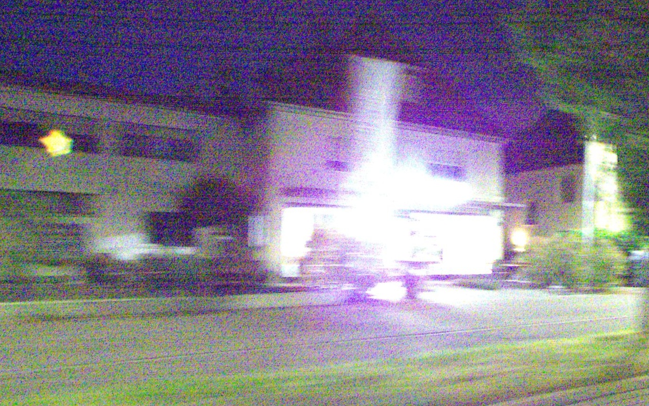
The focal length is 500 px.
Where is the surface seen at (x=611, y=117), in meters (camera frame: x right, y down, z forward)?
(4.16, -1.21, 6.94)

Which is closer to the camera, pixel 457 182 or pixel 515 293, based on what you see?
pixel 515 293

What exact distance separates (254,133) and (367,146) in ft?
23.4

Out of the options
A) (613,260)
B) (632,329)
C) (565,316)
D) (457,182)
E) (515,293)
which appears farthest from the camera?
(457,182)

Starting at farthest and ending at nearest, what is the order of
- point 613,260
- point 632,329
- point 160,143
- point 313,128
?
point 160,143 > point 313,128 > point 613,260 > point 632,329

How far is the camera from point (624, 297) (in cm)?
1224

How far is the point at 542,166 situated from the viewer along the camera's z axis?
26960mm

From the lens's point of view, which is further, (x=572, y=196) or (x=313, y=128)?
(x=572, y=196)

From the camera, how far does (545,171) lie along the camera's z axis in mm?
26714

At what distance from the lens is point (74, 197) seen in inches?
729

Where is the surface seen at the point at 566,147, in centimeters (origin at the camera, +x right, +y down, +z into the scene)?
(1327, -296, 2639)

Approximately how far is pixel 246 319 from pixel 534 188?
75.3ft

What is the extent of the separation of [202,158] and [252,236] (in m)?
3.42

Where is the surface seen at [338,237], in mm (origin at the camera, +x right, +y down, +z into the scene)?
(341, 787, 11789)

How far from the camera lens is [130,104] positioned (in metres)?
19.1

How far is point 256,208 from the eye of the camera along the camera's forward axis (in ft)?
63.3

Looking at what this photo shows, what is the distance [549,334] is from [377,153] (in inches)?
289

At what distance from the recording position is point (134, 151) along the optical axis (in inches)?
756

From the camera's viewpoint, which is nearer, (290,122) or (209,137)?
(290,122)

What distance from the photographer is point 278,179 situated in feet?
56.5

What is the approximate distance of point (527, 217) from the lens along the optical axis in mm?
28263

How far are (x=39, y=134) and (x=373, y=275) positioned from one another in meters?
12.8

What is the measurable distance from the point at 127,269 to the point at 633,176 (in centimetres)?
1661
